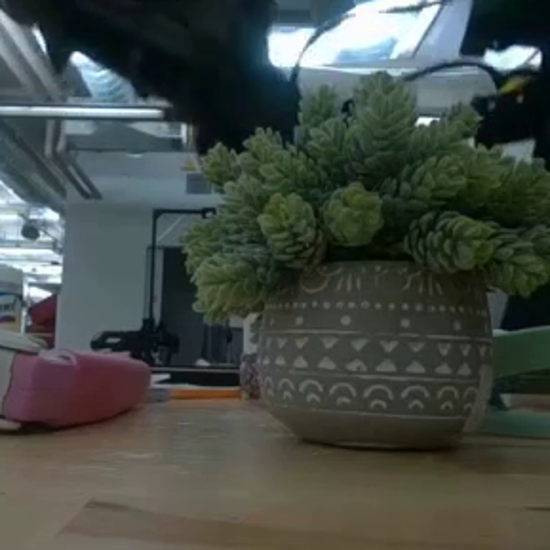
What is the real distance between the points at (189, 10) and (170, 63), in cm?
7.2
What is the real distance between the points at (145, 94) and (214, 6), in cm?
12.2
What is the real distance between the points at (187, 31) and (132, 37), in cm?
9.1
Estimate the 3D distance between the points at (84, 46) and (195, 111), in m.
0.09
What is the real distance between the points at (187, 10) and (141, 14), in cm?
8.7
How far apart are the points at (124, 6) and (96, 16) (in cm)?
2.2
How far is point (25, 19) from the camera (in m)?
0.48
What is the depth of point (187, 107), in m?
0.46
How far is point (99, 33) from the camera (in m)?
0.45
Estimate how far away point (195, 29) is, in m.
0.37
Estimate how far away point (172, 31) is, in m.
0.44
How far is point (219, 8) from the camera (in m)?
0.37
